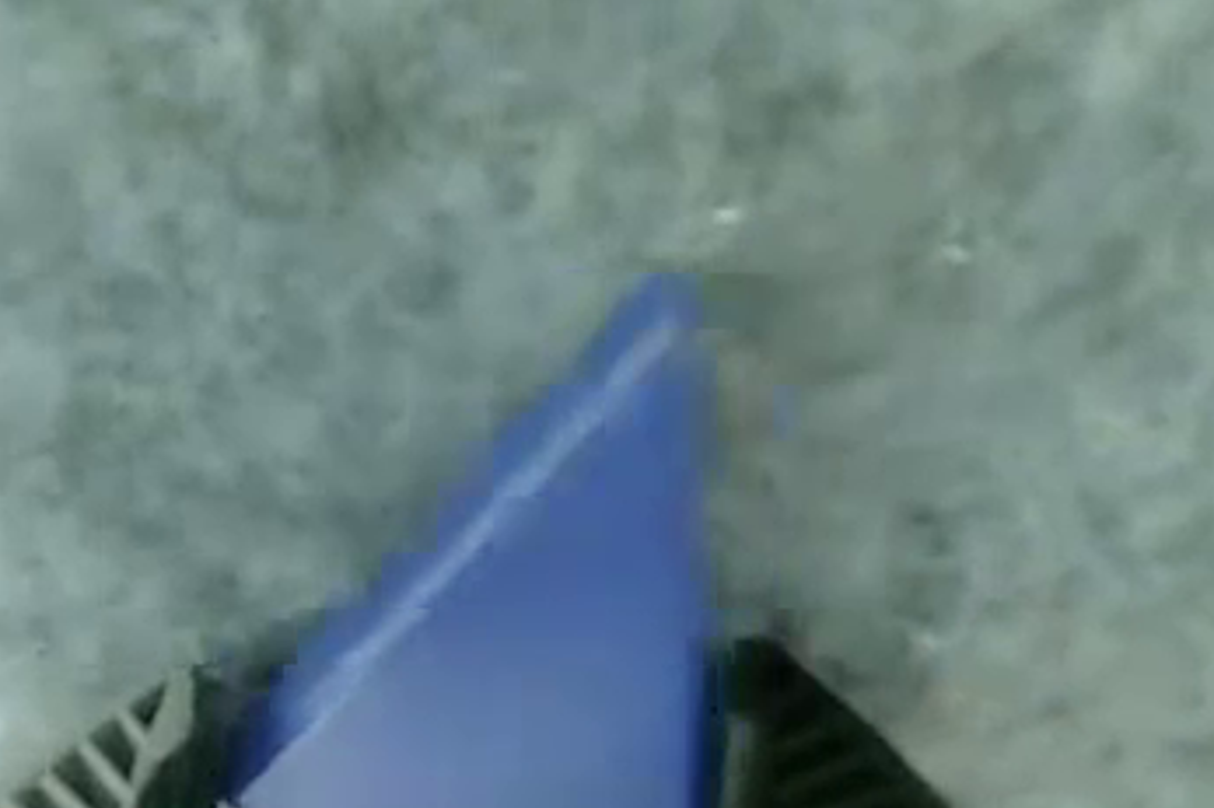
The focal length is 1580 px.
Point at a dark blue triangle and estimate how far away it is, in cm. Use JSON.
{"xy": [519, 743], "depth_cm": 10.9}
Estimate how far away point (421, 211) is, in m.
0.100
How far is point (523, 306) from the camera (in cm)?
10.3
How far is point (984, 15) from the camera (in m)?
0.096
